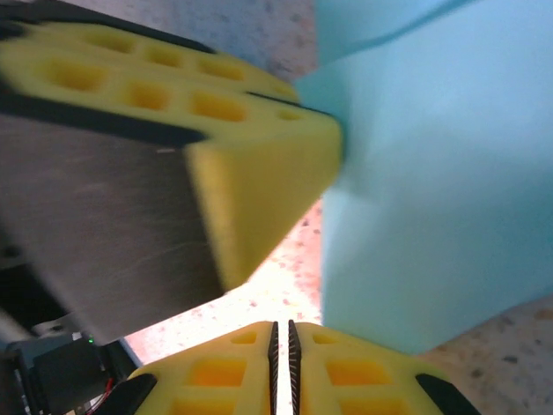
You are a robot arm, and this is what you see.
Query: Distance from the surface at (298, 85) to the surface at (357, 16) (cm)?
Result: Looks like 2.1 centimetres.
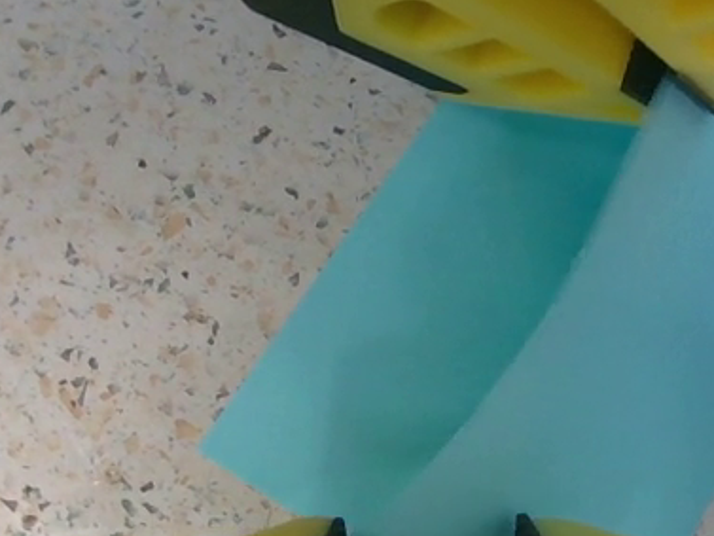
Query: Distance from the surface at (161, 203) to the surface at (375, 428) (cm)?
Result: Looks like 5.9 centimetres.
